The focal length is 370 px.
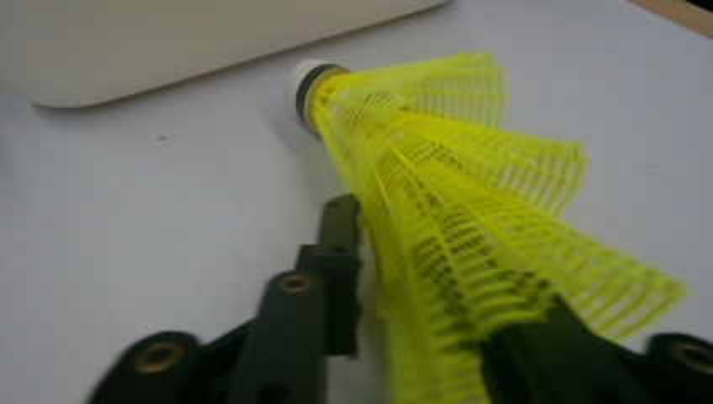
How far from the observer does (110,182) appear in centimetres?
13.4

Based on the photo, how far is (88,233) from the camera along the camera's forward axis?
0.122 metres

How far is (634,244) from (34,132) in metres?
0.236

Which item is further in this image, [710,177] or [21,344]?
[710,177]

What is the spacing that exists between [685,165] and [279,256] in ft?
0.582

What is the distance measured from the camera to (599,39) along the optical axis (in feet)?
0.697

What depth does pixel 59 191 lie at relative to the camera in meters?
0.130

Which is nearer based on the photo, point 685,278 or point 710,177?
point 685,278

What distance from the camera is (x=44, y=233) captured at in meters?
0.121

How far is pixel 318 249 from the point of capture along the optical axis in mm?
75

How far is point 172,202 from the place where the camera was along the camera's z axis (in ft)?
0.430

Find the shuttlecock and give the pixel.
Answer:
[454, 192]

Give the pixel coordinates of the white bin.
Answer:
(170,41)

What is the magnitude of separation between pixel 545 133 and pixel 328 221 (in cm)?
12.6

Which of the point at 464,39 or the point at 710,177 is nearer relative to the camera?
the point at 710,177

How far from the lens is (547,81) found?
0.187m

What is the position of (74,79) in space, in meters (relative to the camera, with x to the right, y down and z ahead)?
(-0.104, -0.046, 0.135)

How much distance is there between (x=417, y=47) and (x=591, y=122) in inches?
3.66

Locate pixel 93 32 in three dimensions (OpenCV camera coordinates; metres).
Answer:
(-0.091, -0.059, 0.126)
